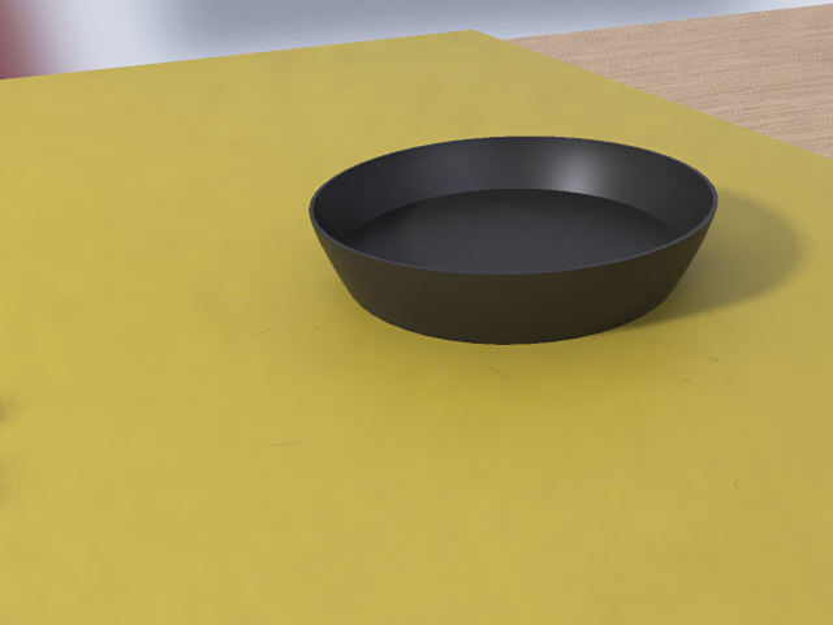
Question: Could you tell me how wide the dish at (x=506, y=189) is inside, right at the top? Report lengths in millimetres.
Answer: 140mm

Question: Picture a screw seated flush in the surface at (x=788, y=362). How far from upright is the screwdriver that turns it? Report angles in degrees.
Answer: 0 deg

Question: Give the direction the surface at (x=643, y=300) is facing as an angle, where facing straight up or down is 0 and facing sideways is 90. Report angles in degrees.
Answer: 68 deg

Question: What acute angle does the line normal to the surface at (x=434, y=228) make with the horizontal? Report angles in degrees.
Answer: 90 deg

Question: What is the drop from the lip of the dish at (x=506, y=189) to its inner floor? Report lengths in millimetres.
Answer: 22mm

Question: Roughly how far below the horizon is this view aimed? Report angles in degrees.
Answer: 28 deg

